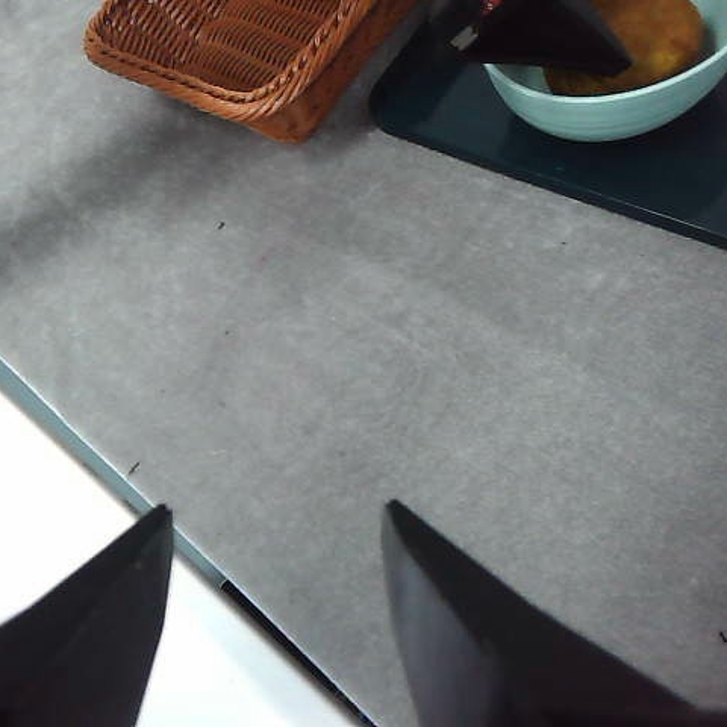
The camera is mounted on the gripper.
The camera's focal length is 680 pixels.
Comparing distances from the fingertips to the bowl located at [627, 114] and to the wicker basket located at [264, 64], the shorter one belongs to the bowl.
